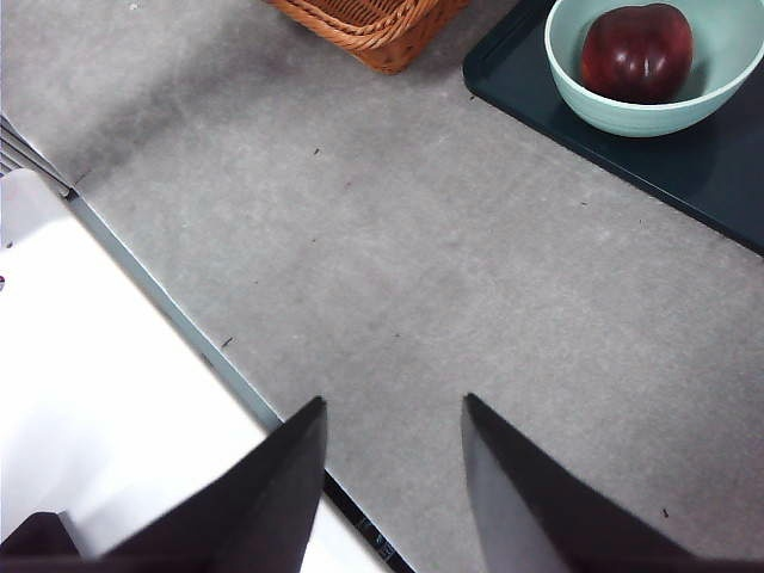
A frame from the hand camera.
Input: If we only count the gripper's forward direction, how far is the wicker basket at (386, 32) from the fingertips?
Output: 28.4 centimeters
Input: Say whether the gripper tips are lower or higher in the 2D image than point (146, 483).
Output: Higher
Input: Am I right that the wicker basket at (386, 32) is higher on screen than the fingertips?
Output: Yes
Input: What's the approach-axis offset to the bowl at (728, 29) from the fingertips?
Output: 24.6 centimeters
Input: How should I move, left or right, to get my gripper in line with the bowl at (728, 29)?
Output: Right
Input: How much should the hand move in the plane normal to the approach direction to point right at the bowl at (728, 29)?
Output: 19.9 centimeters right; 9.8 centimeters up
